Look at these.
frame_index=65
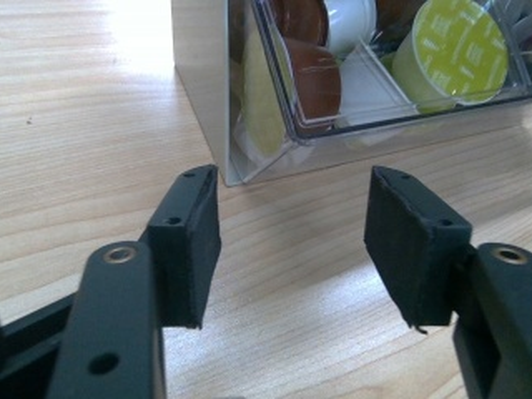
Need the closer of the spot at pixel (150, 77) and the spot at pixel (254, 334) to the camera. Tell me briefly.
Going with the spot at pixel (254, 334).
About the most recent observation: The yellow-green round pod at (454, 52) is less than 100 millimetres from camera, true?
No
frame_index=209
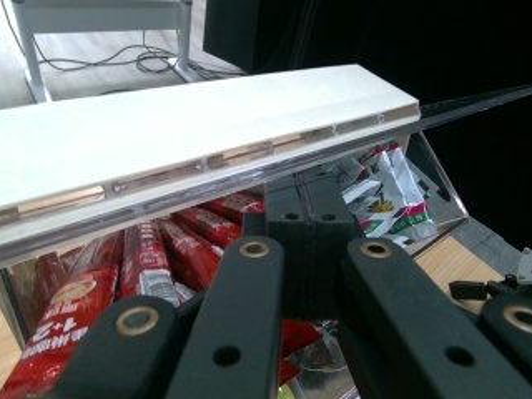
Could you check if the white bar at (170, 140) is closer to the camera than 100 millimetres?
No
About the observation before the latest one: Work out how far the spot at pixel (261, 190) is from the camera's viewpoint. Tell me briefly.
Approximately 213 millimetres.
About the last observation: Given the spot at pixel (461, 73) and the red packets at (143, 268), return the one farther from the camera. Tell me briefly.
Looks like the spot at pixel (461, 73).
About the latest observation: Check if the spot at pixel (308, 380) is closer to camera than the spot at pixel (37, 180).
No
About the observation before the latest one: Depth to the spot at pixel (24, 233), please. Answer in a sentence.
Its depth is about 175 millimetres.
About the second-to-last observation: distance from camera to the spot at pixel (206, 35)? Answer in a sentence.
It's about 176 millimetres away.
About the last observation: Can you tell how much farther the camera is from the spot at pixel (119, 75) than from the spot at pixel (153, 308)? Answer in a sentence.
The spot at pixel (119, 75) is farther by 1936 millimetres.
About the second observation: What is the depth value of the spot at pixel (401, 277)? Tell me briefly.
About 67 millimetres from the camera.
